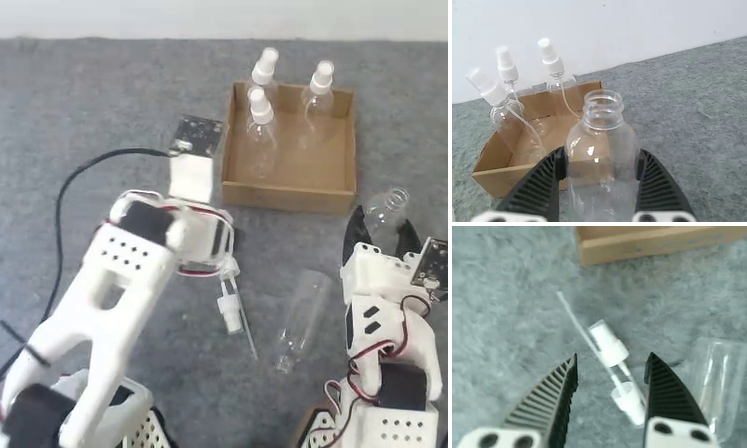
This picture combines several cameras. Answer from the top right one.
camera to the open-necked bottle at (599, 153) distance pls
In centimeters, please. 11.5 cm
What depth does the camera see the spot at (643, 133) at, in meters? 0.306 m
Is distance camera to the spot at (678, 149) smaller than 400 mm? yes
